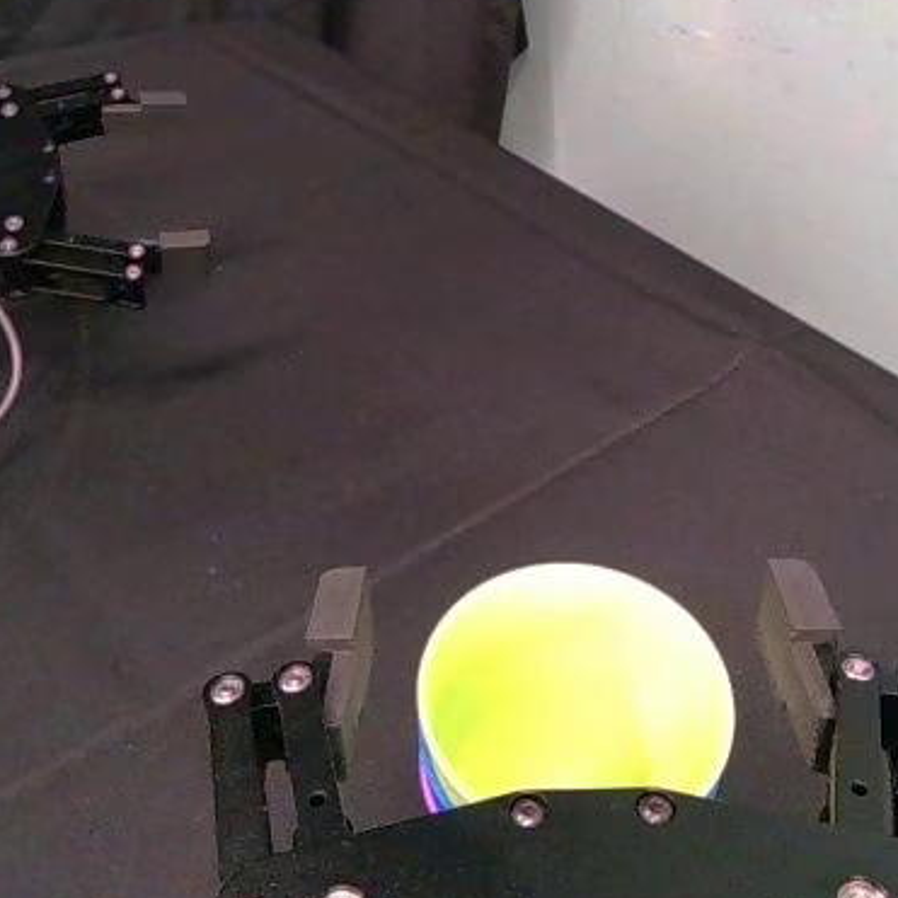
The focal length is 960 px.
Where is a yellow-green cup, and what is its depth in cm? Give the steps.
Position in the image: (570, 676)
Edge pixels: (416, 691), (728, 674)
Span in pixels = sqrt((728 - 416)^2 + (691 - 674)^2) = 312 px
True span: about 6.5 cm
Depth = focal length * true span / span in pixels = 960 * 6.5 / 312 = 20.0 cm
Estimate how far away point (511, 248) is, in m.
0.528
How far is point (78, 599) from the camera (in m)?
0.331
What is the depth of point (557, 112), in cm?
101.3
